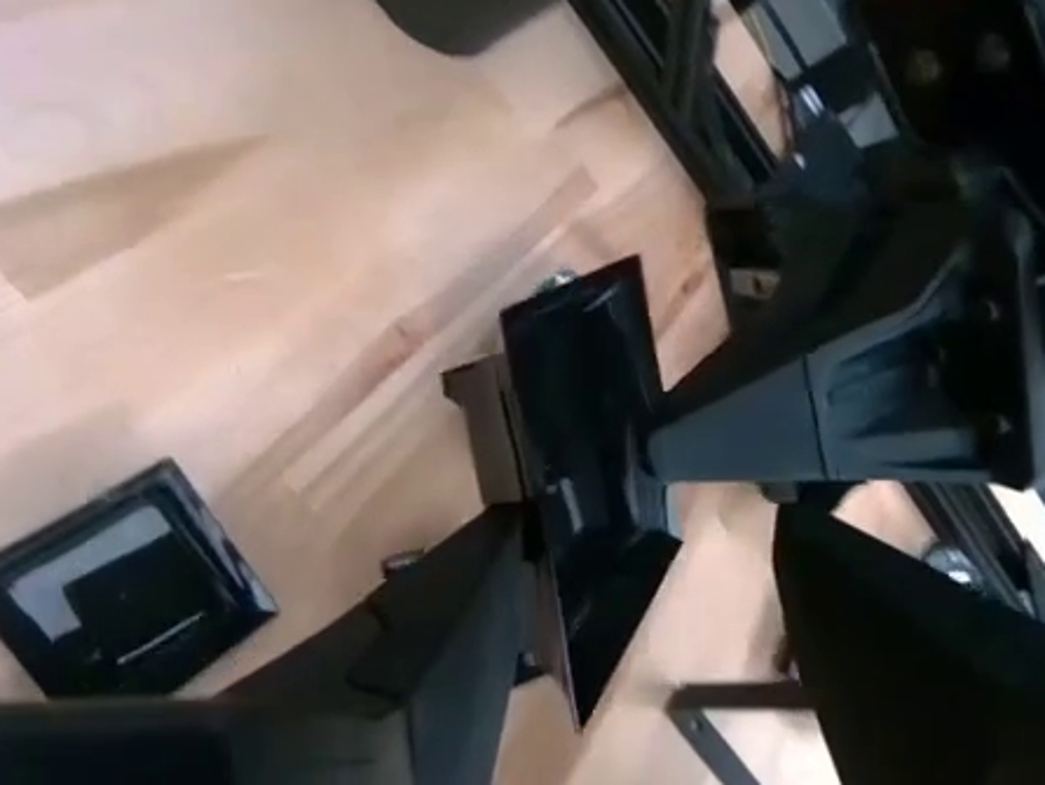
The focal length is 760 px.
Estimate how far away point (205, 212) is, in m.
0.285
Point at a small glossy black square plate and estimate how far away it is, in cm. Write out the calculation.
Location: (123, 596)
Opposite edges: (63, 519), (180, 683)
Size in pixels = √((180 − 63)² + (683 − 519)²) = 201 px
Real size ≈ 6.0 cm
Depth = focal length × real size / size in pixels = 760 × 6.0 / 201 = 22.7 cm
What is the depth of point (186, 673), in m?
0.230
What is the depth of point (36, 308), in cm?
24.1
